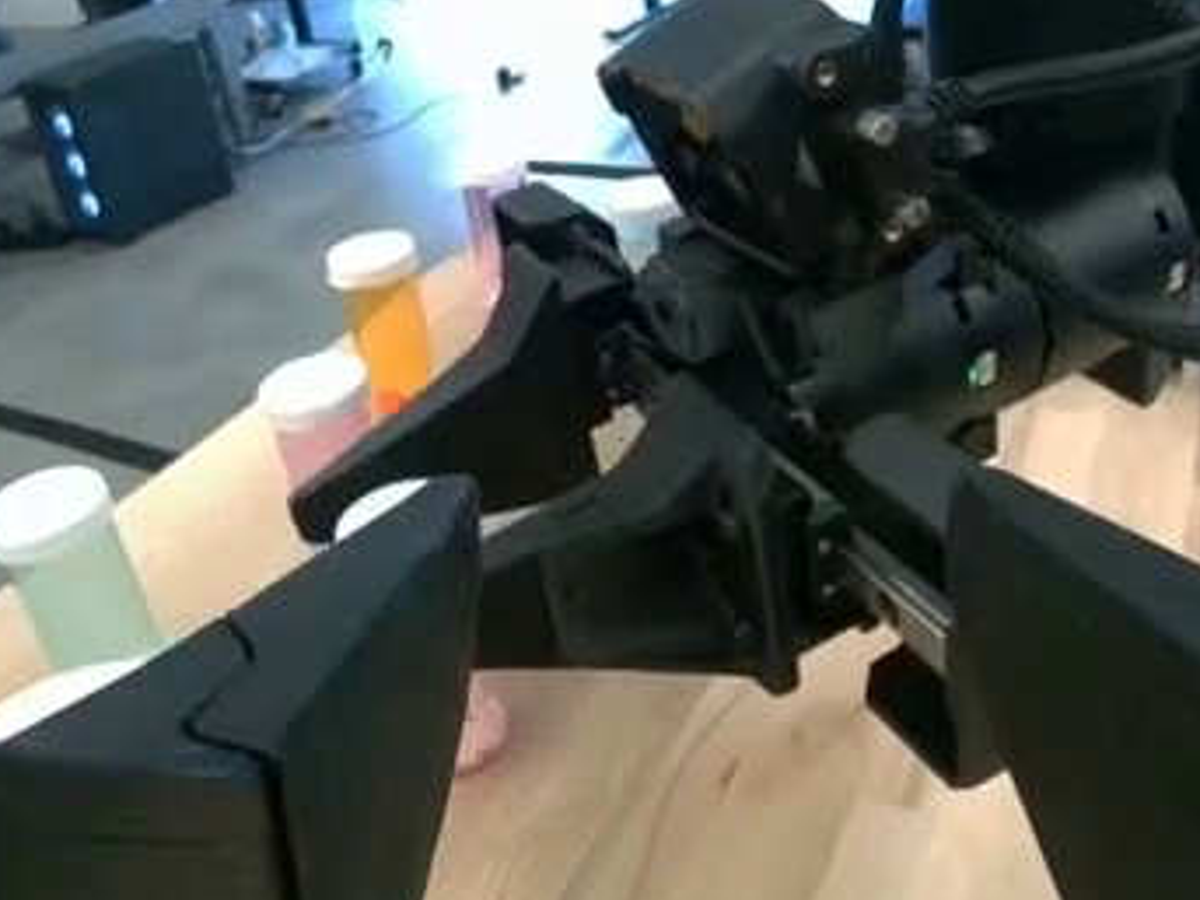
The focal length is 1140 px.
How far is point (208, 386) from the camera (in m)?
2.39
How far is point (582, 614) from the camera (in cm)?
20.5
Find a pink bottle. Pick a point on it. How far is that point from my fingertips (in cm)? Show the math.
Where the fingertips would meet: pixel (711, 524), depth ~ 11.0 cm
Pink bottle: pixel (309, 400), depth ~ 27.3 cm
Forward = object depth - fingertip depth = 27.3 - 11.0 = 16.3 cm
Right of the fingertips ~ -8.1 cm
Down from the fingertips ~ -0.1 cm
Straight-line distance = sqrt(forward**2 + right**2 + down**2) = sqrt(16.3**2 + (-8.1)**2 + (-0.1)**2) = 18.2 cm
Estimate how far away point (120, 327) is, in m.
2.70
